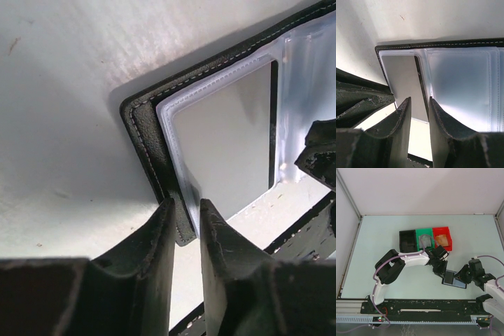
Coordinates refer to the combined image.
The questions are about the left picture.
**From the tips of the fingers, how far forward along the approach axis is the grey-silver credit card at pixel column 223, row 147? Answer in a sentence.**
The grey-silver credit card at pixel column 223, row 147 lies ahead of the gripper tips, along the gripper axis, by 0.021 meters.

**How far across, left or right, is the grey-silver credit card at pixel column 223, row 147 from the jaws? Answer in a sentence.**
Measured left/right from the fingertips, the grey-silver credit card at pixel column 223, row 147 sits 0.018 meters to the right.

